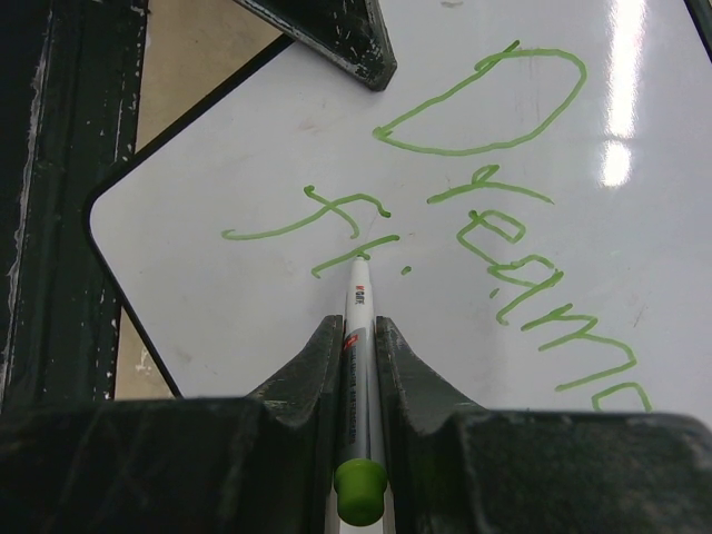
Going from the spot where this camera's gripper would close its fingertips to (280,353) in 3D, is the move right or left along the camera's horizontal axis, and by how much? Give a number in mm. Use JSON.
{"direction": "left", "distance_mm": 40}

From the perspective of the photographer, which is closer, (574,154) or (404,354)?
(404,354)

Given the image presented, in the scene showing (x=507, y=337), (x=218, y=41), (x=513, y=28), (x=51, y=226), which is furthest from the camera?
(x=218, y=41)

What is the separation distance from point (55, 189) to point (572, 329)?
0.332 m

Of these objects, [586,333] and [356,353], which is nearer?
[356,353]

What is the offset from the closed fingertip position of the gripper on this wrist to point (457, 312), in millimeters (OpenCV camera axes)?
(40, -2, 32)

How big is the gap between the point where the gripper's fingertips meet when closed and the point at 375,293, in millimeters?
44

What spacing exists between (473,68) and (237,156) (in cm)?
10.9

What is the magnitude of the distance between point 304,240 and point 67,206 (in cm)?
20.7

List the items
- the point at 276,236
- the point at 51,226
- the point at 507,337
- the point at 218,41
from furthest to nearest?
the point at 218,41 → the point at 51,226 → the point at 276,236 → the point at 507,337

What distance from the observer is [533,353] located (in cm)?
17.6

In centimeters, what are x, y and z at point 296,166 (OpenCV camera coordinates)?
(-3.0, -4.7, 19.2)

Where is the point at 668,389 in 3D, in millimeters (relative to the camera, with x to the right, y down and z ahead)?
(115, 44, 165)

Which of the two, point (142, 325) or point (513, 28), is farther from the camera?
point (142, 325)

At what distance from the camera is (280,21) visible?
0.162 m

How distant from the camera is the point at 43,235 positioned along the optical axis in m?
0.293

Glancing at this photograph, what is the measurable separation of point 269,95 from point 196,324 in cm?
12.5

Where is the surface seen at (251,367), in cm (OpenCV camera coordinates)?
(-5.9, 4.9, 22.9)

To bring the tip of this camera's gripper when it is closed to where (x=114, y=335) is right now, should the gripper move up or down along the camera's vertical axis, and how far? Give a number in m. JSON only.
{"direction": "down", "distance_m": 0.024}

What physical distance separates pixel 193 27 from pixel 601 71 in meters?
0.314

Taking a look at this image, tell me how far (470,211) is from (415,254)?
0.028m

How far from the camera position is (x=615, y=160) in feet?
0.506

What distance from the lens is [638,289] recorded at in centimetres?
16.0

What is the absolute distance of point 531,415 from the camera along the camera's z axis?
0.113 ft

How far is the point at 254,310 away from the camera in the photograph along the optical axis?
0.219 meters

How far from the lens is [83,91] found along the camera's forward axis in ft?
1.030

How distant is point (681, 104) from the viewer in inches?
5.77
